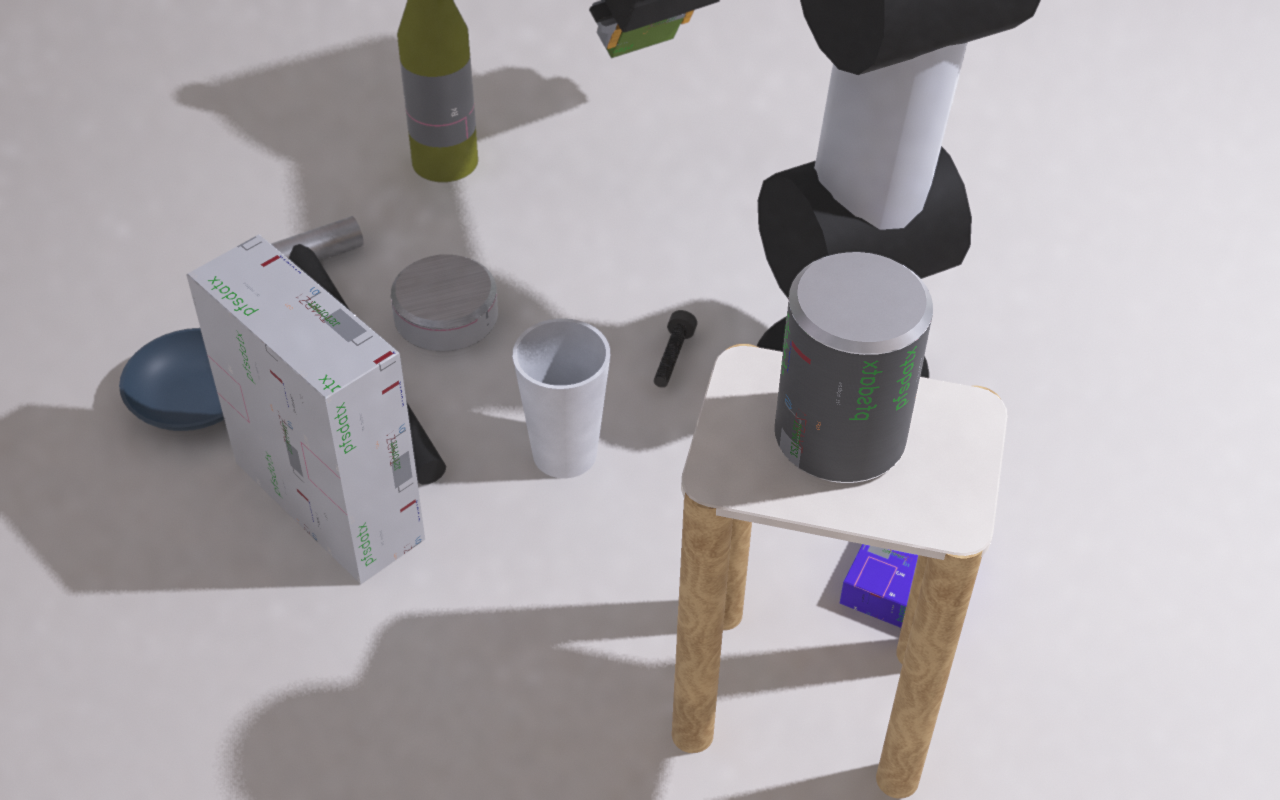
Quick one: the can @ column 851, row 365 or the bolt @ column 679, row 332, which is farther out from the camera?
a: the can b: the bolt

b: the bolt

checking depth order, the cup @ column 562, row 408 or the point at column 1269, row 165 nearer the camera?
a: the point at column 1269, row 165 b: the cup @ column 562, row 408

b: the cup @ column 562, row 408

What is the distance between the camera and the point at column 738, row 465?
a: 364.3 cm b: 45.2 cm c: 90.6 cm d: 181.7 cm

c: 90.6 cm

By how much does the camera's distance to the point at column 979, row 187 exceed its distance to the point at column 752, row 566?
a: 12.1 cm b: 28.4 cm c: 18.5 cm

b: 28.4 cm

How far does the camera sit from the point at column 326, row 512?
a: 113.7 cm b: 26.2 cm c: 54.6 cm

a: 113.7 cm

